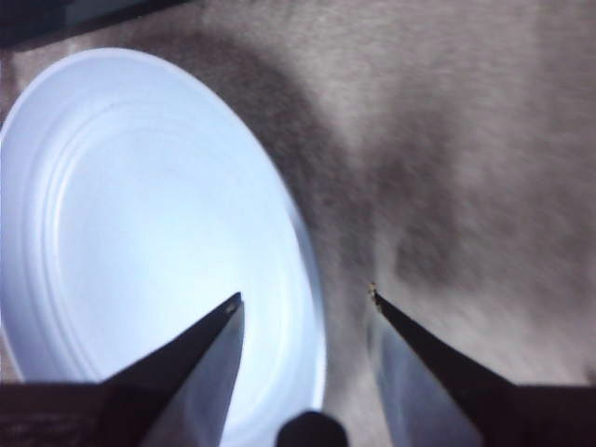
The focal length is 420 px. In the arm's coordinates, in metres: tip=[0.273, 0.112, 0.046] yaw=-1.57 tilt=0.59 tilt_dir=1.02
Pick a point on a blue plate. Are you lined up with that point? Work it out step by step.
Blue plate: pixel (140, 213)
Spot straight below the gripper: (360, 294)
Error right in the image ≈ -0.109 m
Error up in the image ≈ 0.027 m
Image right, in the arm's axes = (cos(yaw), sin(yaw)) = (cos(-1.57), sin(-1.57)) = (0.001, -1.000)
Image up, in the arm's axes = (-sin(yaw), cos(yaw)) = (1.000, 0.001)
Move = error right × image right + error up × image up = -0.109 × (0.001, -1.000) + 0.027 × (1.000, 0.001) = (0.027, 0.109) m
Goal = tip + move = (0.273, 0.112) + (0.027, 0.109) = (0.300, 0.221) m
Distance to move = √(0.027² + 0.109²) = 0.112 m
Lined up (within 0.02 m)? 0.112 ≥ 0.02, so no
